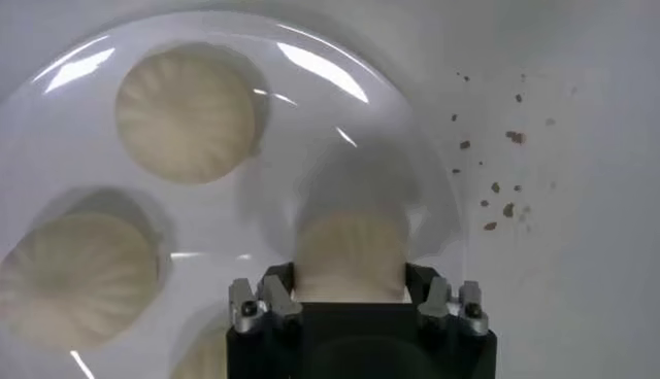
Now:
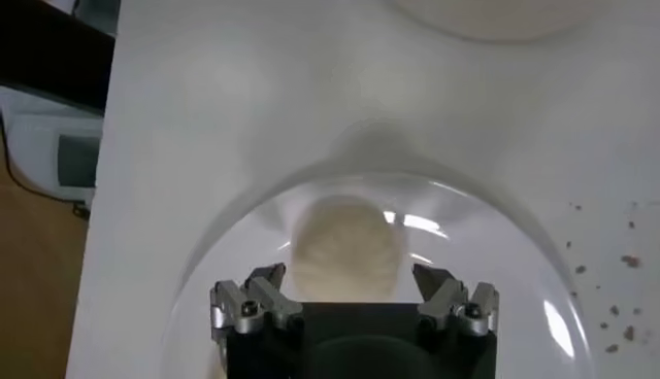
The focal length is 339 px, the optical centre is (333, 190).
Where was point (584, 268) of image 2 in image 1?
[468, 143]
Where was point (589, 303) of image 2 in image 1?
[471, 180]
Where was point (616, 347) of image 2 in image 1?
[494, 224]
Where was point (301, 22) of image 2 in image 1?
out of view
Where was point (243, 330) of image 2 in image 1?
on the gripper
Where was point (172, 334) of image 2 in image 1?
out of view
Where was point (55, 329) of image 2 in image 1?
out of view
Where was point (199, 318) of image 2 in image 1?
[13, 195]
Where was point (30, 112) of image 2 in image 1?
out of view
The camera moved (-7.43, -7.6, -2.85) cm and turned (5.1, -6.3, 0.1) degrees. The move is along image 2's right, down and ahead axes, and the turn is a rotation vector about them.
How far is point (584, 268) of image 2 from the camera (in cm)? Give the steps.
In image 1: (468, 143)
Lens distortion: small
Corrected for the turn = (468, 143) rotated by (-5.1, 6.3, -0.1) degrees = (512, 172)
Disparity in y = 172 - 268 = -96 px
Pixels from centre = 172 - 190 = -18 px
Depth = (focal length × move down - pixels from centre × move ahead) / disparity = (339 × (-7.6) - (-18) × (-2.85)) / (-96) = (-2576.4 - 51.3) / (-96) = -2627.7 / (-96) = 27.4 cm
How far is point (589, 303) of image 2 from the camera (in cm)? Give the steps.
In image 1: (471, 180)
Lens distortion: small
Corrected for the turn = (471, 180) rotated by (-5.1, 6.3, -0.1) degrees = (517, 210)
Disparity in y = 210 - 303 = -93 px
Pixels from centre = 210 - 190 = 20 px
Depth = (focal length × move down - pixels from centre × move ahead) / disparity = (339 × (-7.6) - 20 × (-2.85)) / (-93) = (-2576.4 - (-57)) / (-93) = -2519.4 / (-93) = 27.1 cm
